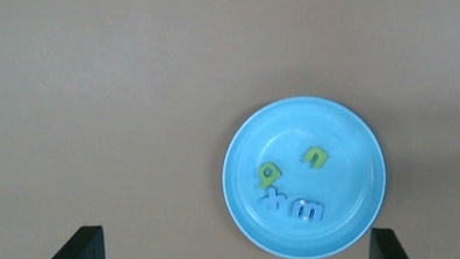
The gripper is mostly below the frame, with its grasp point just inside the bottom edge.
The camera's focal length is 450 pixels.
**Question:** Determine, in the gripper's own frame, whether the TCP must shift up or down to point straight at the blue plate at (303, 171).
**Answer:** down

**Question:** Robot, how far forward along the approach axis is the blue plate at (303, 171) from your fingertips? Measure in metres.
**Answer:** 0.401 m

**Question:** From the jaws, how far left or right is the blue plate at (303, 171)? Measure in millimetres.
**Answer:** right: 59 mm

